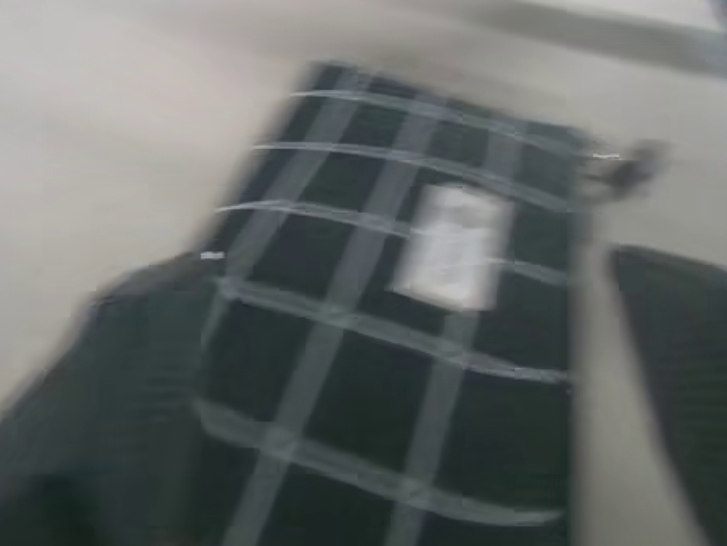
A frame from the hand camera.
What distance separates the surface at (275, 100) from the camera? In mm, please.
305 millimeters
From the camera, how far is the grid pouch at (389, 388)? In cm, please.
17.9 centimeters
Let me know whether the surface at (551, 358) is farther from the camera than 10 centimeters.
yes
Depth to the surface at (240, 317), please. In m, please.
0.193 meters
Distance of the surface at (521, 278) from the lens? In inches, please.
8.5 inches
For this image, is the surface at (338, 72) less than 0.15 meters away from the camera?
no
